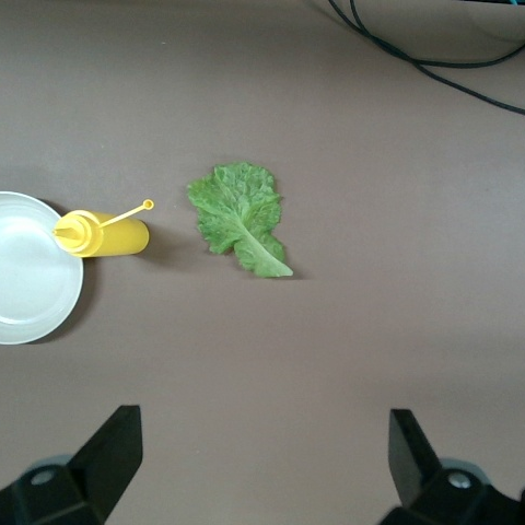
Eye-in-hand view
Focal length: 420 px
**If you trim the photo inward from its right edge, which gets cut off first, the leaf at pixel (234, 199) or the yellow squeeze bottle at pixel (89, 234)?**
the leaf

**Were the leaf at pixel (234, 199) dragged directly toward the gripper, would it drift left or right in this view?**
right

